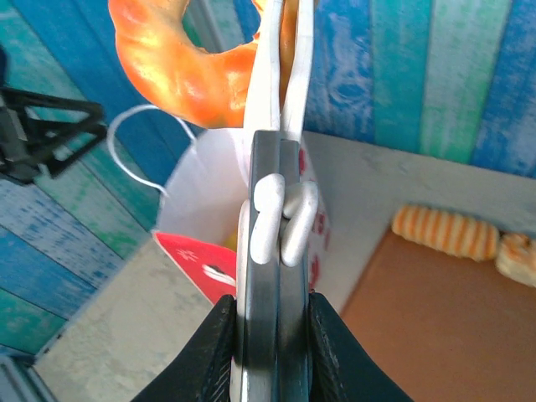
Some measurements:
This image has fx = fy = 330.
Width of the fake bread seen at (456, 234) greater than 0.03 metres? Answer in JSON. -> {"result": true}
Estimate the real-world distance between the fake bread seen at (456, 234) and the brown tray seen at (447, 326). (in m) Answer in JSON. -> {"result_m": 0.130}
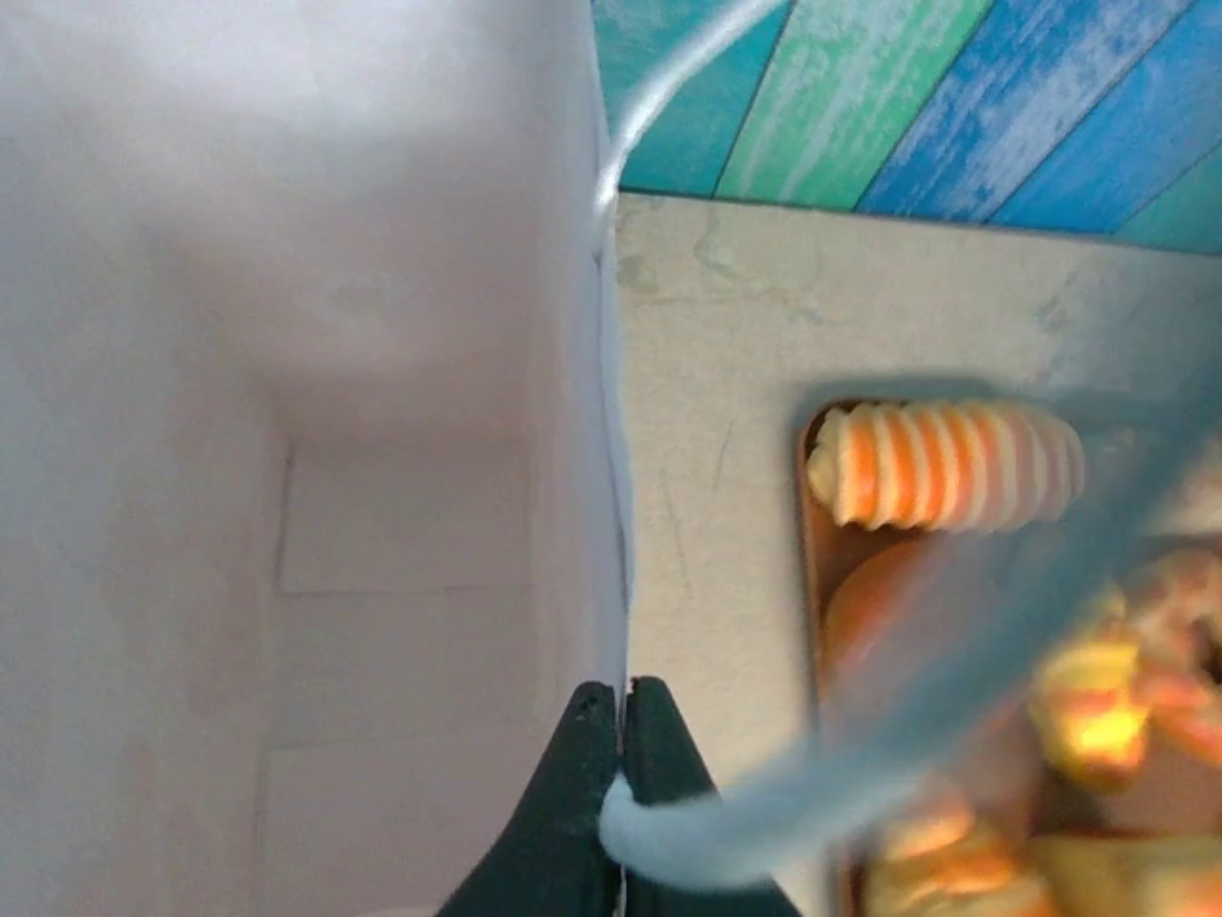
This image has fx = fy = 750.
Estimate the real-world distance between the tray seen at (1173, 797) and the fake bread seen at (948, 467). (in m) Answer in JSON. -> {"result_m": 0.201}
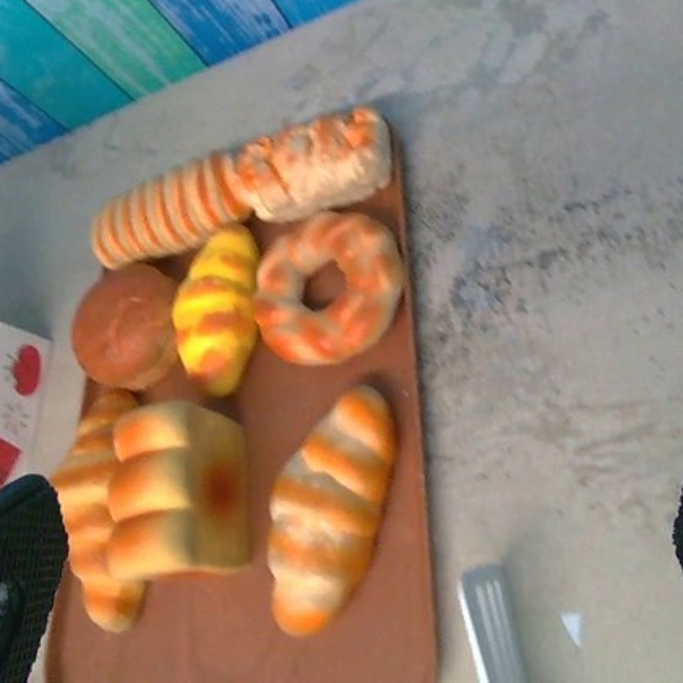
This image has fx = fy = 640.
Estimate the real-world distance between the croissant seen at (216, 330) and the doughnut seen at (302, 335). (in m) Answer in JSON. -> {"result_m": 0.061}
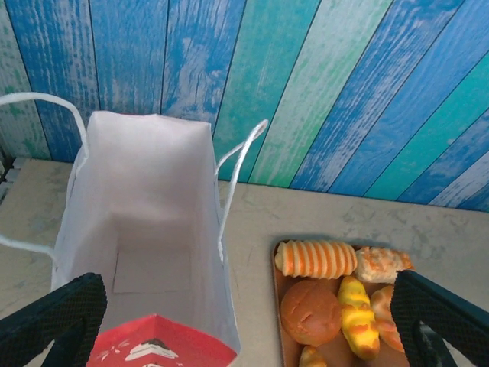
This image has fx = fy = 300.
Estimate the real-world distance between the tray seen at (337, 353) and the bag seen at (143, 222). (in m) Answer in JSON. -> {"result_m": 0.348}
